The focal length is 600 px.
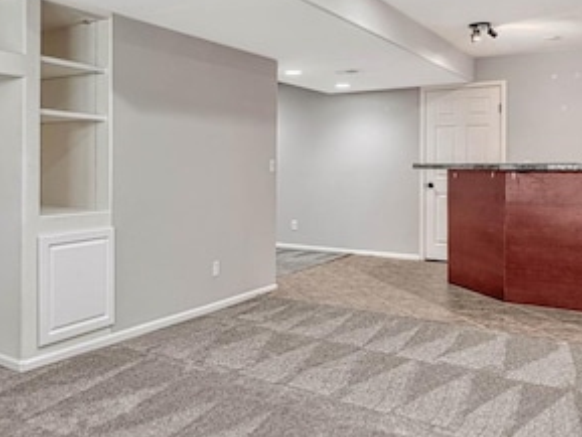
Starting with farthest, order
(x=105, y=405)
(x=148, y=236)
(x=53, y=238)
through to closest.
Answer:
(x=148, y=236)
(x=53, y=238)
(x=105, y=405)

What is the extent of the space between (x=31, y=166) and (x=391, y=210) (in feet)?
18.3

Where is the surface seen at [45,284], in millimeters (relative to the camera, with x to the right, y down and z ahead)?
(-1519, 409, 3567)

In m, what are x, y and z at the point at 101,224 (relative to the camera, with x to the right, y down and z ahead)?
(-1.31, 0.04, 4.01)

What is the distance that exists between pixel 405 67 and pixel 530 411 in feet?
13.3

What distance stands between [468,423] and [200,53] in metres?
3.30

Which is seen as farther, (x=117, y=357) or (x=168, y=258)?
(x=168, y=258)

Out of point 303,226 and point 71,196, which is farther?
point 303,226

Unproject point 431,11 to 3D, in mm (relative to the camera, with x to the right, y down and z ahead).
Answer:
(1215, -1848, 5455)

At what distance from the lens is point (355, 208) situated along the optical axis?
847cm

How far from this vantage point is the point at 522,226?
5.54 metres

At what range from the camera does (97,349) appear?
3921 mm

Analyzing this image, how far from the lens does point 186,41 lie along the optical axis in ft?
15.3

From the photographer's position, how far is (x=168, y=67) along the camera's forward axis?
449 cm

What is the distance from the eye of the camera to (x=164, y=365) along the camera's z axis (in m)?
3.65

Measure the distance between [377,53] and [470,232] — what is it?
1957 mm

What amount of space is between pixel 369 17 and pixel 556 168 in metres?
2.03

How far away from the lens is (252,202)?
559cm

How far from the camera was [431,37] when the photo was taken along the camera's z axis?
6337 mm

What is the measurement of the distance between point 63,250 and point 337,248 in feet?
17.5

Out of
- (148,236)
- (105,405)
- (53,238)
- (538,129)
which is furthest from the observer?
(538,129)

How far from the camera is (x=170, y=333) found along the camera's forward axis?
4.38 m

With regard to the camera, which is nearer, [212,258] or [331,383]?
[331,383]
